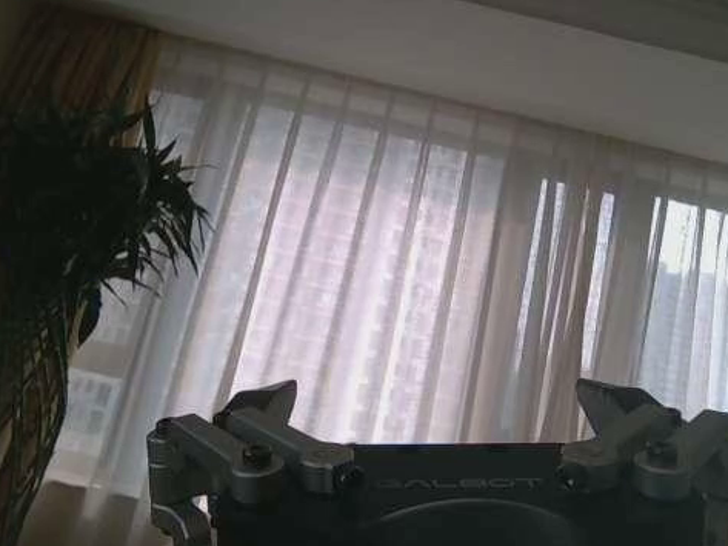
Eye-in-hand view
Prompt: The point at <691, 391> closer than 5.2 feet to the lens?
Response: nope

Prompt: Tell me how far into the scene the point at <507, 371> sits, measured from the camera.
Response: ~8.0 feet

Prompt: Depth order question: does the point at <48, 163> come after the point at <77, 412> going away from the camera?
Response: nope

